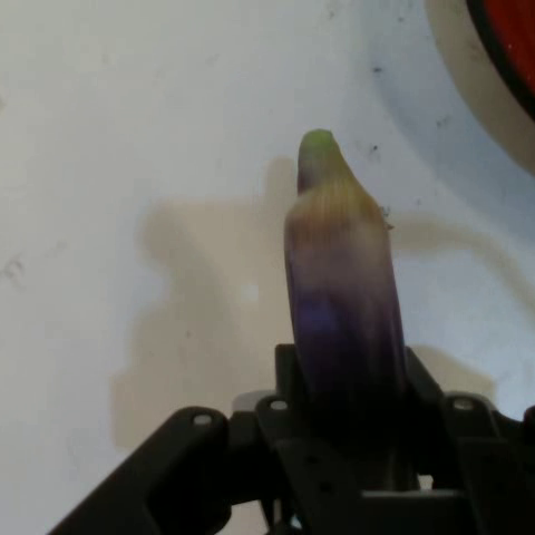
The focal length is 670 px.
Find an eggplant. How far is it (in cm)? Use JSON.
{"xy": [343, 301], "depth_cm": 14.9}
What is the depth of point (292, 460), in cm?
11.2
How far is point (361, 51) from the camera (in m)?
0.269
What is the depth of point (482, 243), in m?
0.252
